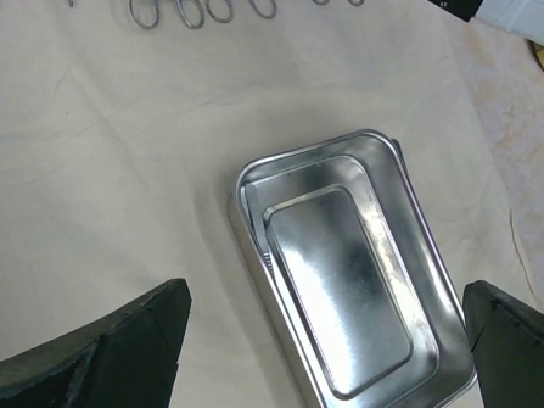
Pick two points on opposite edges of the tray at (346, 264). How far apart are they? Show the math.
Actual size ≈ 15.6 cm
Opposite edges: (274, 325), (441, 260)
Size in pixels = √((441 - 274)² + (325 - 260)²) = 179 px
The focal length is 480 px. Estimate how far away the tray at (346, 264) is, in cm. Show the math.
Distance = focal length × actual size / size in pixels = 480 × 15.6 / 179 = 41.8 cm
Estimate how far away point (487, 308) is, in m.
0.13
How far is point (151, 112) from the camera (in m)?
0.37
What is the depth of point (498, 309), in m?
0.12
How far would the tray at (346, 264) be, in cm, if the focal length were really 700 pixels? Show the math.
Distance = focal length × actual size / size in pixels = 700 × 15.6 / 179 = 61.0 cm
